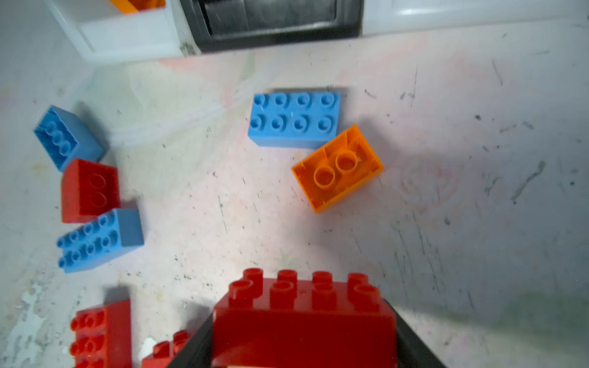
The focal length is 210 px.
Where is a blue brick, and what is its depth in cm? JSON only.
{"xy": [291, 119], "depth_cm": 14.6}
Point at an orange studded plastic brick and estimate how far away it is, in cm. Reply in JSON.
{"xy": [344, 164], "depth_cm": 13.6}
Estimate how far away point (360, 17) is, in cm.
12.6
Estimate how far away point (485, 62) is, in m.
0.139
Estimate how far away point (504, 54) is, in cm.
13.7
